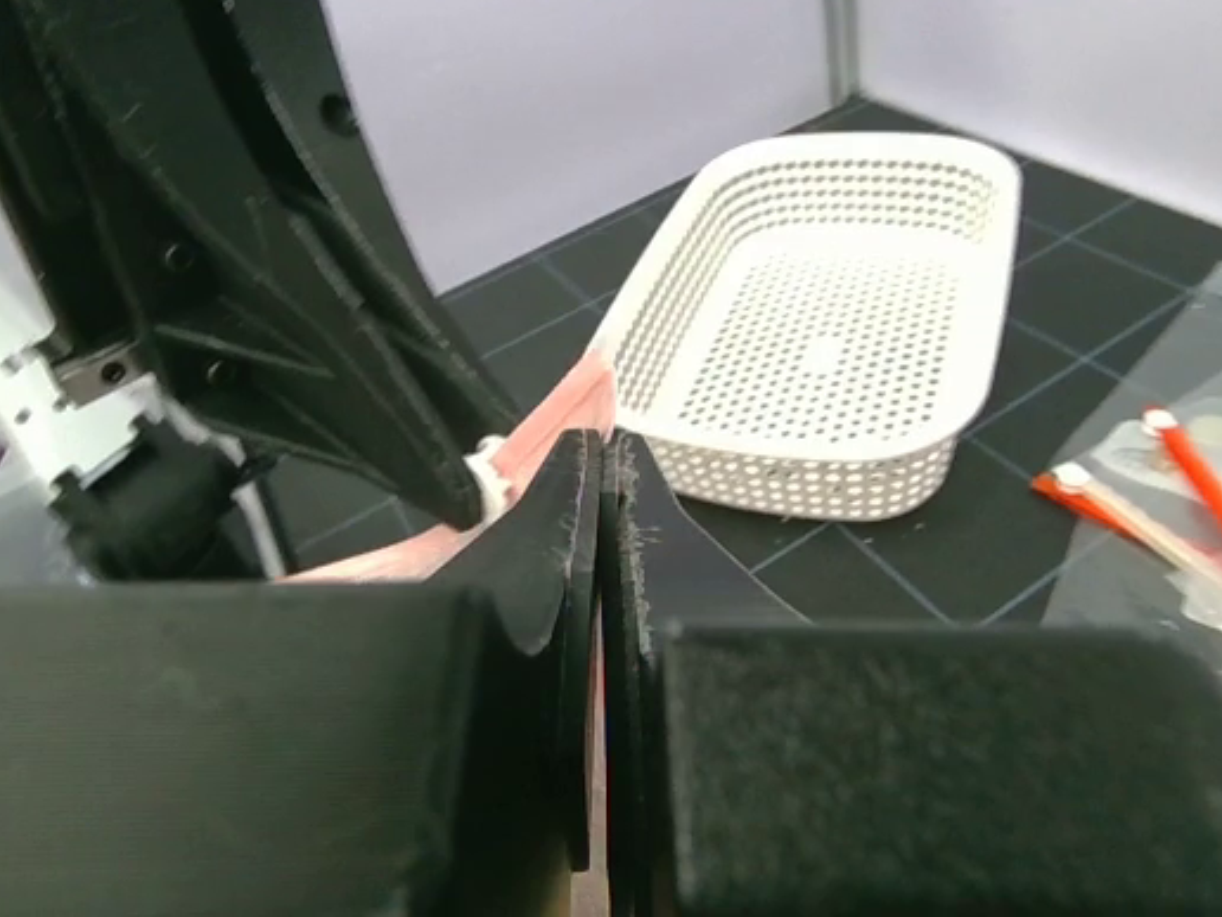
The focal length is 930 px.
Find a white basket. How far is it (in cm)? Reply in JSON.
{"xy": [796, 337], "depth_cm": 68.5}
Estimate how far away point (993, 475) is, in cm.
55.5
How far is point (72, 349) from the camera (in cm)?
20.0
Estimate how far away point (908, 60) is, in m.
0.94
